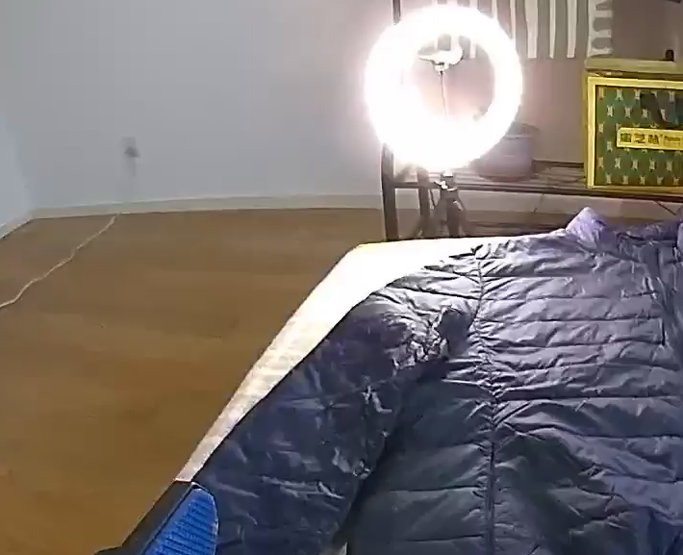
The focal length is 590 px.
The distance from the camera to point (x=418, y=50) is 950 millimetres.
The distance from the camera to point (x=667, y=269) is 721 millimetres.
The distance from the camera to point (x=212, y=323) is 1564 millimetres.
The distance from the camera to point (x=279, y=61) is 2000 millimetres.
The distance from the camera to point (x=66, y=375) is 1445 millimetres.
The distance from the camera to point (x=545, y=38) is 1323 millimetres.
